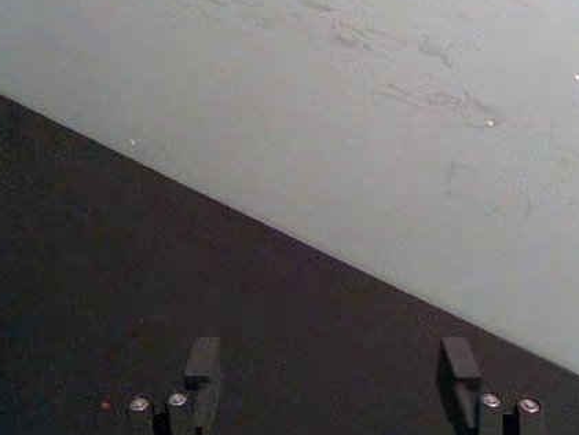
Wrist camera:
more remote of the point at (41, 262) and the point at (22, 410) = point at (41, 262)
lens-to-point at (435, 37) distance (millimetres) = 362
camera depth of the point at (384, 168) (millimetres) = 414
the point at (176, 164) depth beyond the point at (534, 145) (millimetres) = 101
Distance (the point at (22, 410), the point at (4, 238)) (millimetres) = 122
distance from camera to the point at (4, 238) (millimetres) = 345
